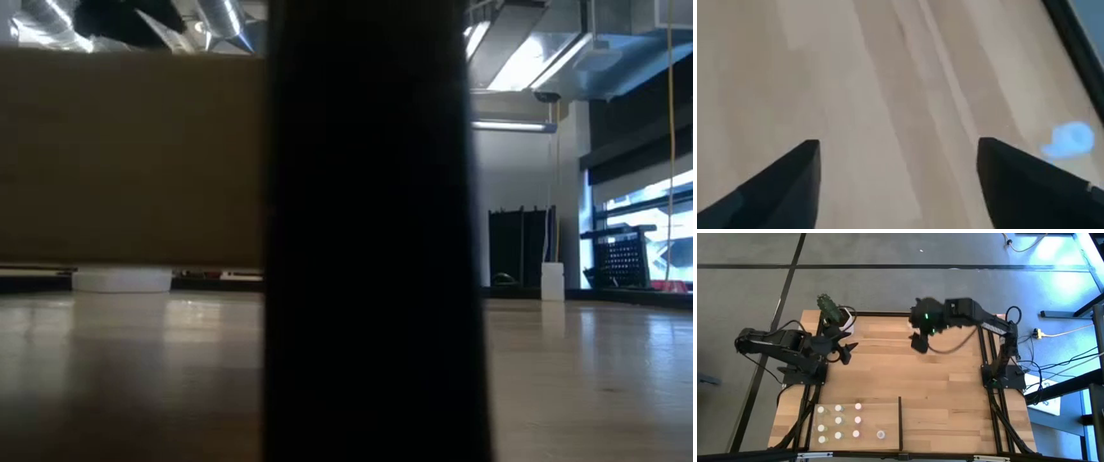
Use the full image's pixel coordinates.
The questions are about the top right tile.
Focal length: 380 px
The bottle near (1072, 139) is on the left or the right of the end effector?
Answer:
Right.
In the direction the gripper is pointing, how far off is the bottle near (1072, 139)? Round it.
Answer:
25 cm.
